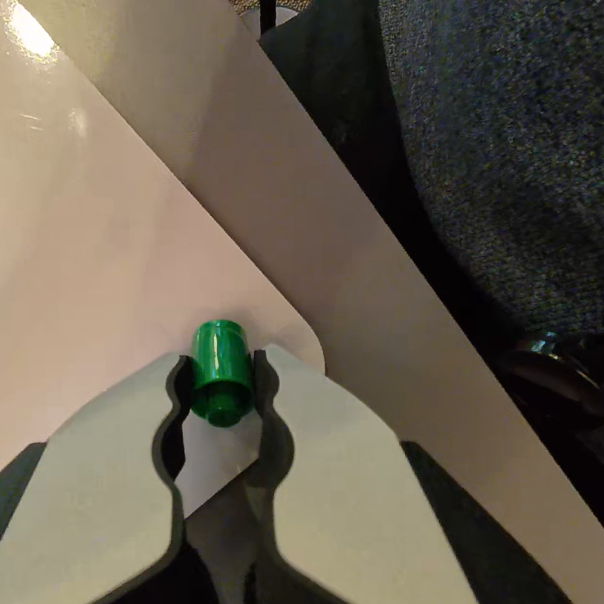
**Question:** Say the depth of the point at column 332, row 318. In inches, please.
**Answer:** approximately 6 inches

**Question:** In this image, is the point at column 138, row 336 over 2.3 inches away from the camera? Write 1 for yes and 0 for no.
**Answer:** 1

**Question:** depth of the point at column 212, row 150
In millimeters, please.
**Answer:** approximately 166 millimeters

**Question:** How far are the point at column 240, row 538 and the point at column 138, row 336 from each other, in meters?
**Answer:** approximately 0.07 meters

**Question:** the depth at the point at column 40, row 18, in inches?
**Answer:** approximately 7 inches

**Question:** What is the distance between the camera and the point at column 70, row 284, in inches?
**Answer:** approximately 6 inches

